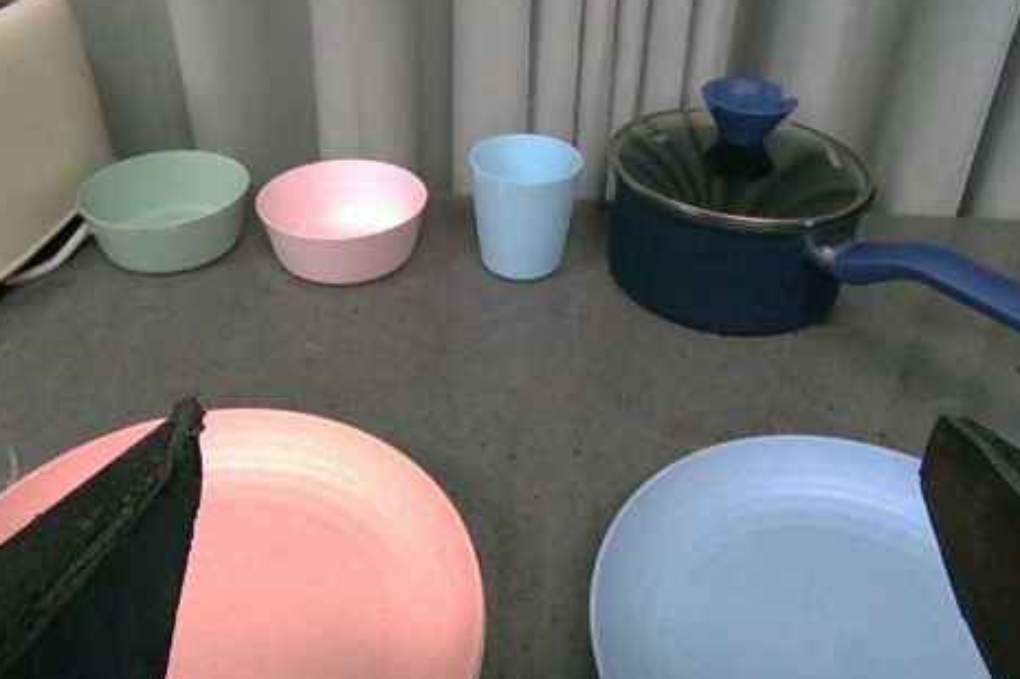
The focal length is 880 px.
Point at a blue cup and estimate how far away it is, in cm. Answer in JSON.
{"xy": [508, 214], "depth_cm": 56.9}
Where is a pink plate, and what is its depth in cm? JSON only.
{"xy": [333, 609], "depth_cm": 36.5}
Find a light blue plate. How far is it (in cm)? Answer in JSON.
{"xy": [777, 620], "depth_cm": 37.0}
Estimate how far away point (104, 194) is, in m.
0.62
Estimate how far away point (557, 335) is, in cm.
54.7
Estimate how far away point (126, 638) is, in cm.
8.2
